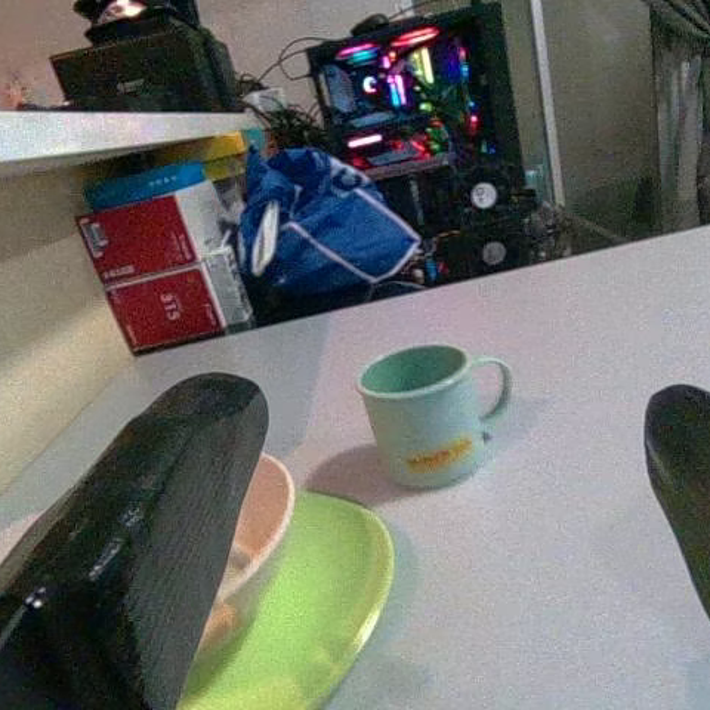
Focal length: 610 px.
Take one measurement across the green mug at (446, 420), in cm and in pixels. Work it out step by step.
Physical size ≈ 10.0 cm
Endpoints: (421, 345), (466, 477)
Size in the image = √((466 - 421)² + (477 - 345)²) = 139 px
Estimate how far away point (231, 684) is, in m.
0.290
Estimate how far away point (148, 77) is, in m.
0.991
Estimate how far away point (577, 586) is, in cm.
30.9
